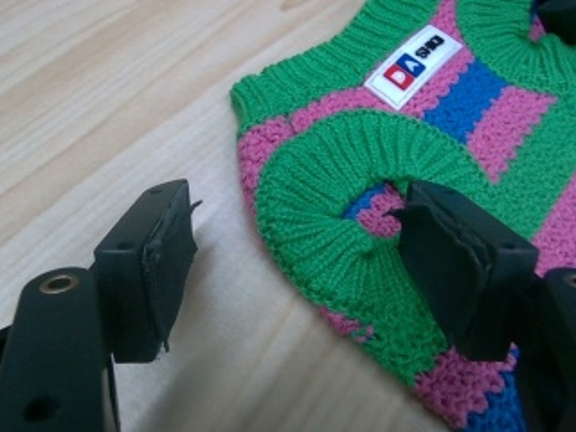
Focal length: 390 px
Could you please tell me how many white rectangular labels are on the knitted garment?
One label.
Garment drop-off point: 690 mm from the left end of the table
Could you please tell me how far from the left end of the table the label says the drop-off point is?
690 mm
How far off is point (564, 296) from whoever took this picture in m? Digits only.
0.061
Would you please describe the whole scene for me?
A knitted garment with green, pink and blue sections lies on a pale wood-grain surface. It has green ribbed trim and a small white label with red and blue squares. Two dark gripper fingers reach in from the lower part of the view, one of them over the garment.
